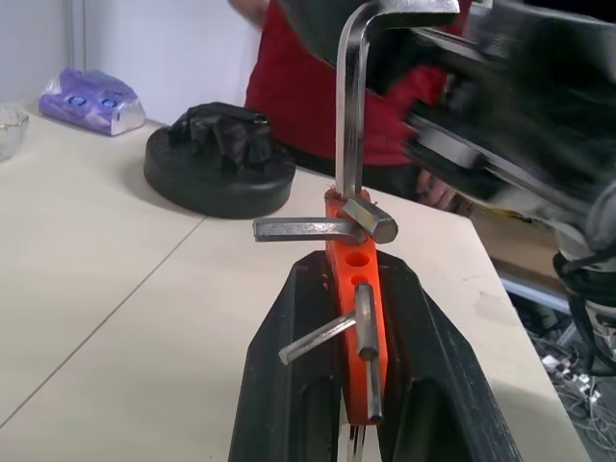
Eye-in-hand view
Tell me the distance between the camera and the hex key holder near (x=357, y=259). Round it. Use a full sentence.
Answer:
The camera sees the hex key holder near (x=357, y=259) at a depth of 8 cm.
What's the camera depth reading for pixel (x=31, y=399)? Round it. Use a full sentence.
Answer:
The camera is separated from pixel (x=31, y=399) by 21 cm.
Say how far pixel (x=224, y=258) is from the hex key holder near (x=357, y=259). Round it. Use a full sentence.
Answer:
In the real scene, pixel (x=224, y=258) and the hex key holder near (x=357, y=259) are separated by 31 cm, point to point.
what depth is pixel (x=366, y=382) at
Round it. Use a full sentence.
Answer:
Along the camera's viewing axis, pixel (x=366, y=382) is 6 cm out.
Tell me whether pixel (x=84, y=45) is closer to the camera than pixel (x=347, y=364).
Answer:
Nope
